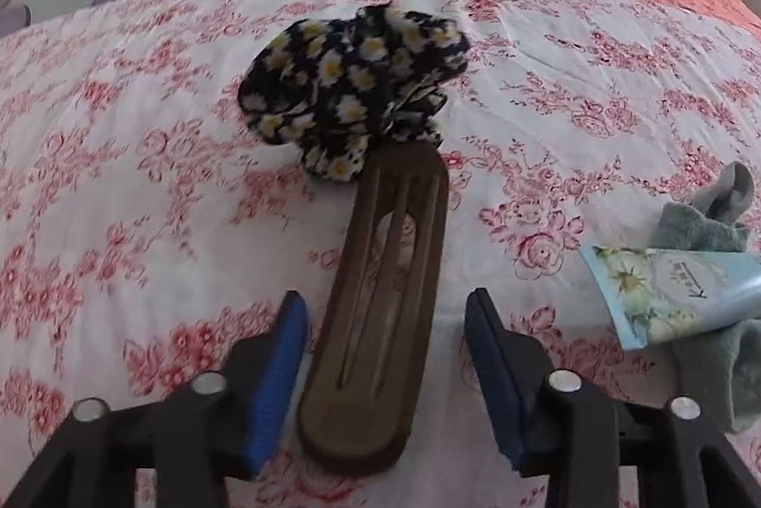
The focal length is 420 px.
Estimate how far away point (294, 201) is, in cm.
15.5
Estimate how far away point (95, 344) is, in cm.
11.6
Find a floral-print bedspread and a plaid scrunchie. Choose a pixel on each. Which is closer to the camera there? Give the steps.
Floral-print bedspread: pixel (66, 217), depth ≈ 15.0 cm
Plaid scrunchie: pixel (336, 87), depth ≈ 12.9 cm
Comparison: 12.9 < 15.0
Answer: plaid scrunchie
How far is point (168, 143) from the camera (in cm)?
17.6
